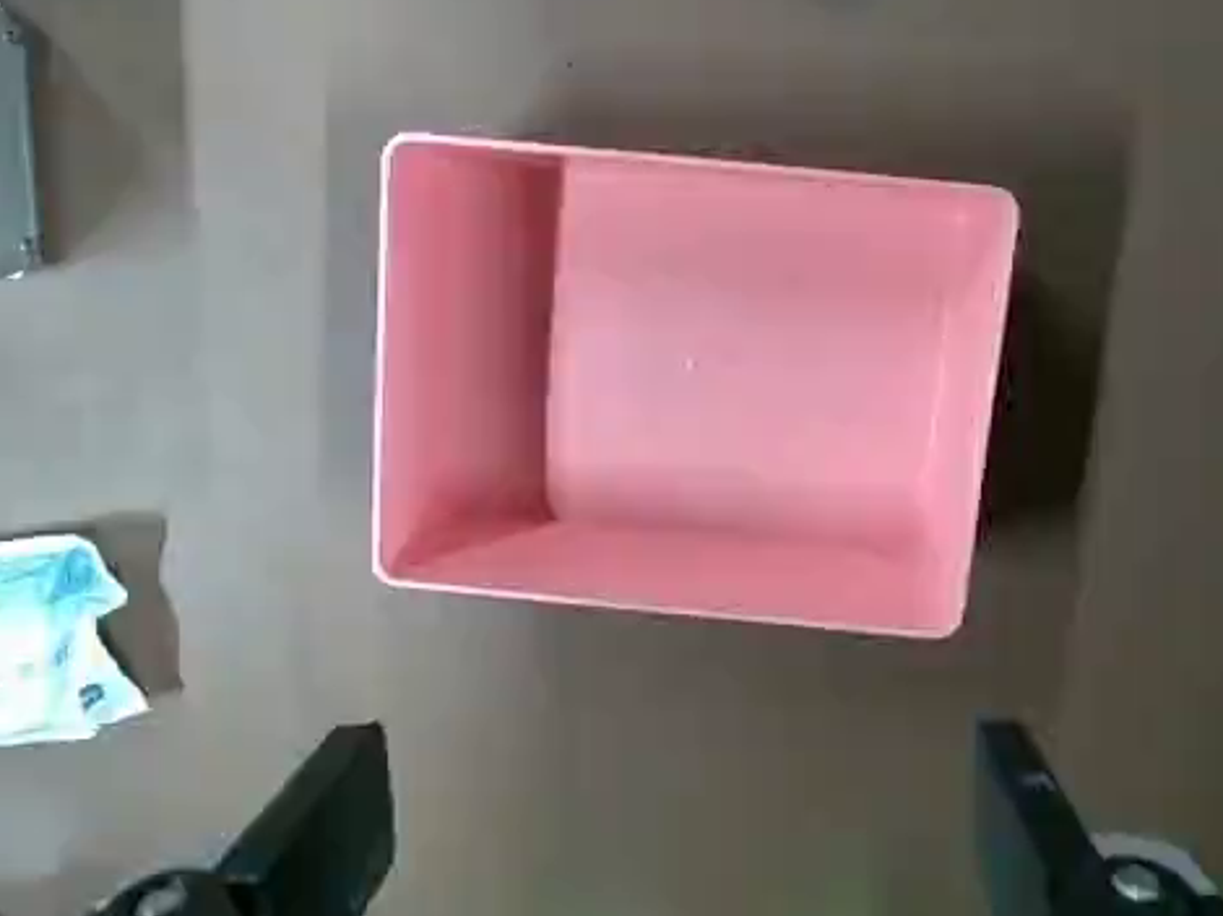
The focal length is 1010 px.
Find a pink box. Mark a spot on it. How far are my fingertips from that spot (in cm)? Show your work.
Where the fingertips would meet: pixel (689, 732), depth ≈ 15.6 cm
Pink box: pixel (685, 386), depth ≈ 62.2 cm
Forward = object depth - fingertip depth = 62.2 - 15.6 = 46.6 cm
Right of the fingertips ≈ -2.8 cm
Down from the fingertips ≈ -5.0 cm
Distance = sqrt(forward^2 + right^2 + down^2) = sqrt(46.6^2 + (-2.8)^2 + (-5.0)^2) = 47.0 cm
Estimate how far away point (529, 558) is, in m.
0.585
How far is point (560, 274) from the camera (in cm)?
61.2
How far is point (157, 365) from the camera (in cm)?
63.4
